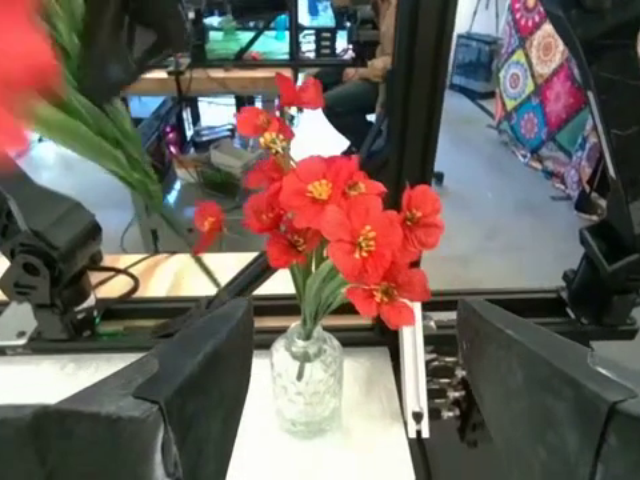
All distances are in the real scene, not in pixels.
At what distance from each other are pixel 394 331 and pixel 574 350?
0.389 meters

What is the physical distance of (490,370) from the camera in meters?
0.089

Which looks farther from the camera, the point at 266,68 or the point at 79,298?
the point at 266,68

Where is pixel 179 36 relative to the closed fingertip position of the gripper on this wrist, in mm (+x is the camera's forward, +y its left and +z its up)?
(104, 79, 121)

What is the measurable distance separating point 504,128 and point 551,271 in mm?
1581

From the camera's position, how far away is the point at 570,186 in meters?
2.551

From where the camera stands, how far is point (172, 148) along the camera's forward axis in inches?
84.40

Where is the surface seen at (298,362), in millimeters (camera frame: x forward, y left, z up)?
(359, 18, -102)

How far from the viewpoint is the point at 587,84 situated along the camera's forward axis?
0.369m

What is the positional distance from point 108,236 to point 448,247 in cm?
169.5

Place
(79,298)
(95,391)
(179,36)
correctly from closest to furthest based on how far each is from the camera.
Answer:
(95,391), (179,36), (79,298)

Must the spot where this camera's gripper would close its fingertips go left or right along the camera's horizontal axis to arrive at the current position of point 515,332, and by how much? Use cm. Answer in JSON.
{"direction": "right", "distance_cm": 2.8}

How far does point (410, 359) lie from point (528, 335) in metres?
0.342

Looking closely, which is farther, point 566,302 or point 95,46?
point 566,302

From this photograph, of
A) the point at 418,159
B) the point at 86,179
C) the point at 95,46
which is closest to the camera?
the point at 95,46

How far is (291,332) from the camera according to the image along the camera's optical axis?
1.230 feet

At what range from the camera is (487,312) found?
0.094m

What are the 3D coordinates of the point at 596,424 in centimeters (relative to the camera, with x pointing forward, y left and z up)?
(6.0, -3.9, -2.6)

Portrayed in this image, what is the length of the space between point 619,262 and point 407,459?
0.284m

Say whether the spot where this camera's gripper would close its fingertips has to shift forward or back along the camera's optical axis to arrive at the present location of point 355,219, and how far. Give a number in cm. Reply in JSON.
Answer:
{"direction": "forward", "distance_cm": 12.2}

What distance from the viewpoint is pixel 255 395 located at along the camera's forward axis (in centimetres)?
42.5

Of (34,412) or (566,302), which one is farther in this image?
(566,302)

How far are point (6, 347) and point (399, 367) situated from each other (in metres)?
0.424

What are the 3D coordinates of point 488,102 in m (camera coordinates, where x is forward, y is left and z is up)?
(3.582, -1.395, 1.142)

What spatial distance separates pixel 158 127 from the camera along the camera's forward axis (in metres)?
1.967

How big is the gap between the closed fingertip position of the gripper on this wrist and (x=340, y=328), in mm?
384

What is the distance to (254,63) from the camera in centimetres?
164.5
